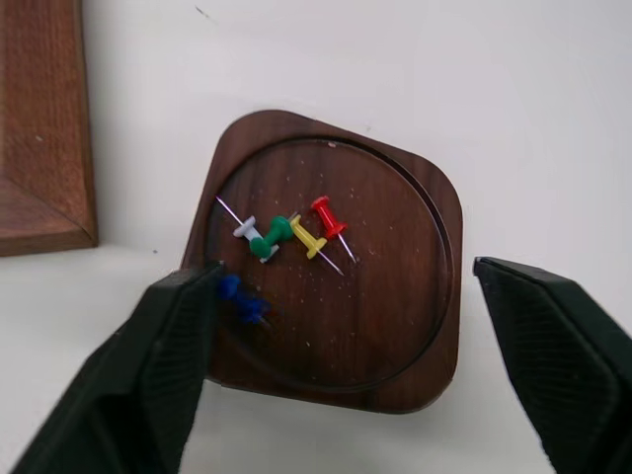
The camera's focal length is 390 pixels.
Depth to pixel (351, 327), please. 0.129 m.
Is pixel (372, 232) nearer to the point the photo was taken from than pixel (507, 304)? No.
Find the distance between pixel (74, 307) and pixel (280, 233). 0.063 m.
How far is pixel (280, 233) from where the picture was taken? 0.128 m.
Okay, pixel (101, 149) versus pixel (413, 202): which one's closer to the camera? Pixel (101, 149).
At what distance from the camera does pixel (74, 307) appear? 0.106 m.
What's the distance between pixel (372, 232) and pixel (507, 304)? 0.059 m.
